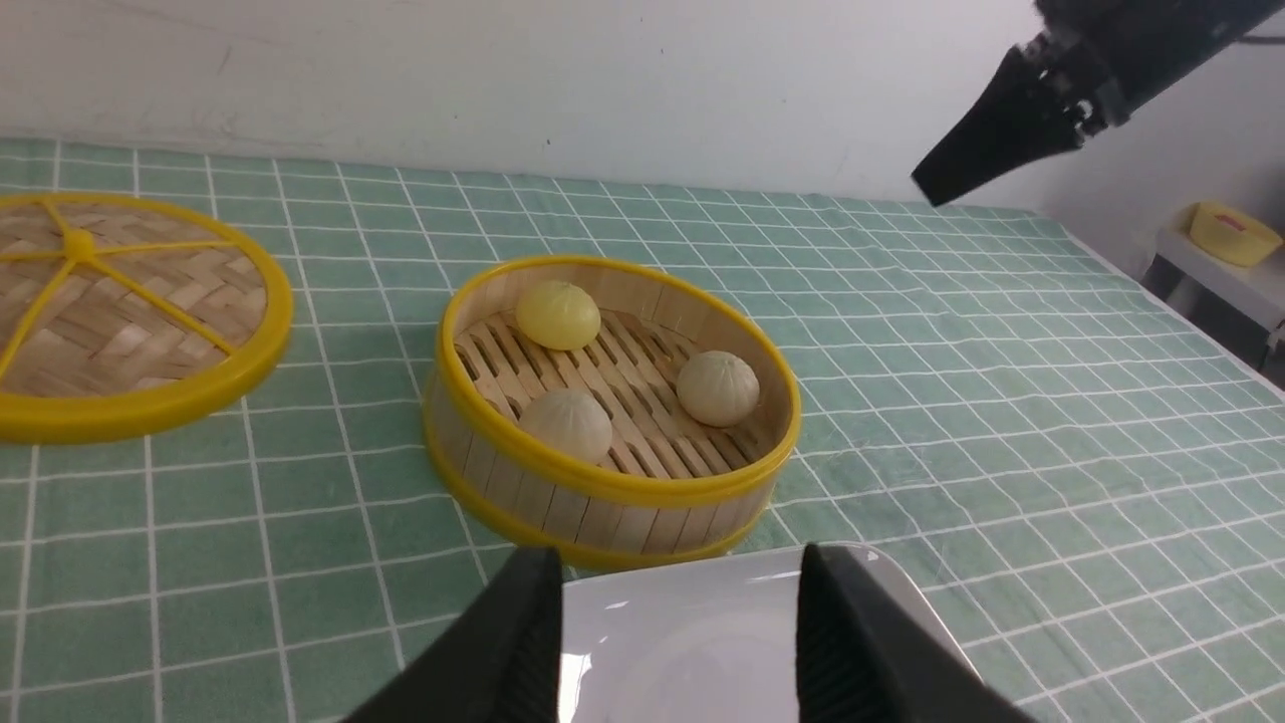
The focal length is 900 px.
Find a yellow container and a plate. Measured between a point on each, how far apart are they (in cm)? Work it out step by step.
Yellow container: at (1232, 232), depth: about 122.1 cm
Plate: at (684, 623), depth: about 45.5 cm
Difference across the image: about 82.6 cm
Depth difference = 122.1 - 45.5 = 76.6 cm
Distance = sqrt(difference across the image^2 + depth difference^2) = sqrt(82.6^2 + 76.6^2) = 112.7 cm
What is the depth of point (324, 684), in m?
0.381
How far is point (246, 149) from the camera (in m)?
0.724
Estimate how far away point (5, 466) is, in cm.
42.2
